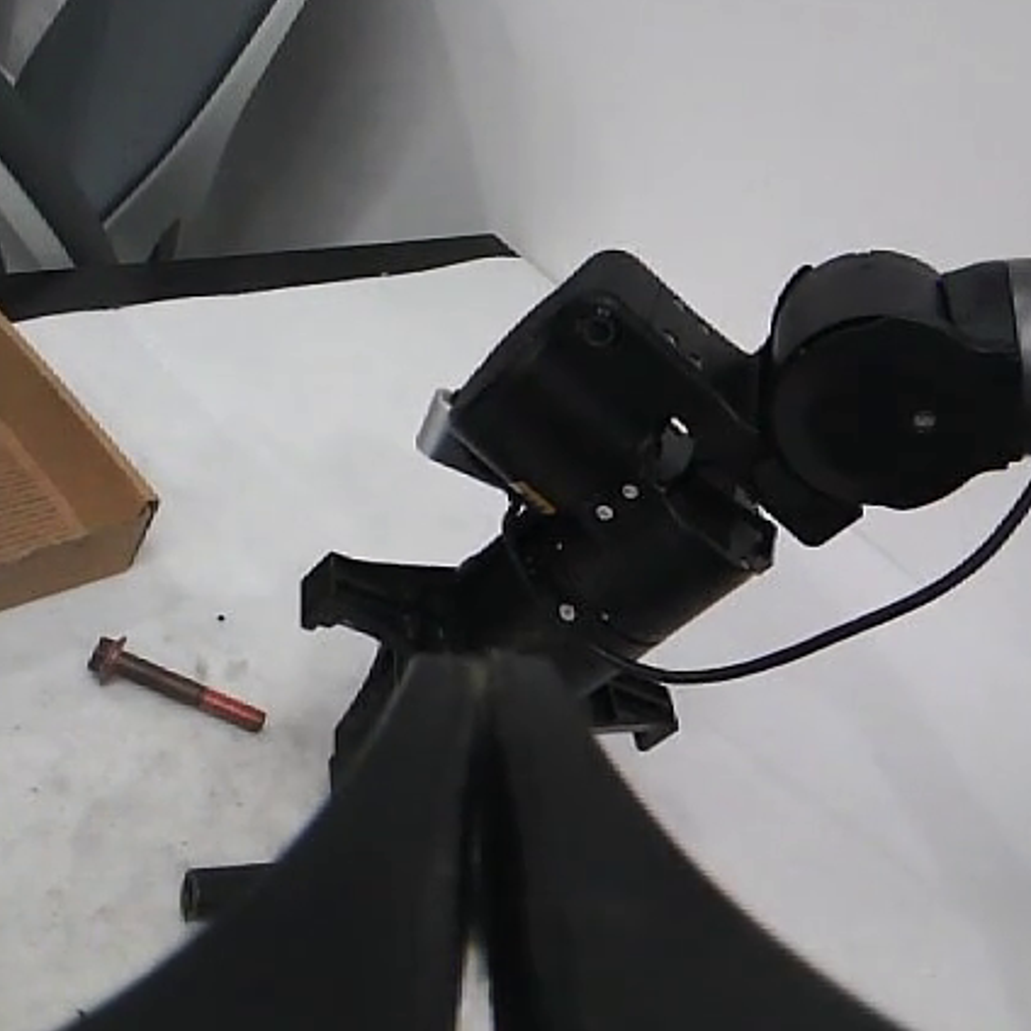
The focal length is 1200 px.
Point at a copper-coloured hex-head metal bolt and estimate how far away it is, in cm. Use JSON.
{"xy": [110, 665], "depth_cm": 48.2}
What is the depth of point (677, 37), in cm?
83.3
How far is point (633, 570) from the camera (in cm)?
37.3
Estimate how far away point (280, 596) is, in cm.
56.5
